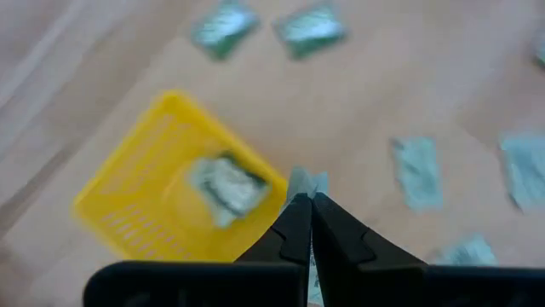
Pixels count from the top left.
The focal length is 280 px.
<question>Estimate the distance between the camera and the surface at (402, 209). (in centimetres) A rough figure will do. Tell me briefly.</question>
<answer>Close to 24 cm.</answer>
<question>Estimate the distance between the camera and the surface at (328, 22). (in centimetres) A rough figure will do. Tell me briefly.</question>
<answer>Close to 25 cm.</answer>
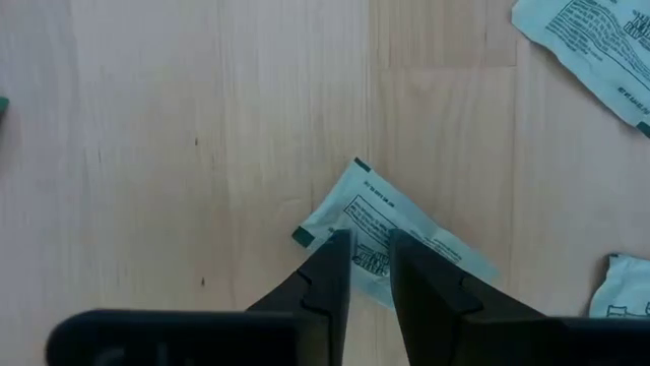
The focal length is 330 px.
<question>Estimate the distance between the camera and the surface at (440, 324). (in centimetres) A rough figure will do. Tell me briefly.</question>
<answer>Close to 6 cm.</answer>
<question>Estimate the distance between the camera and the surface at (157, 289). (in centimetres) A rough figure will do. Tell me briefly.</question>
<answer>Close to 10 cm.</answer>
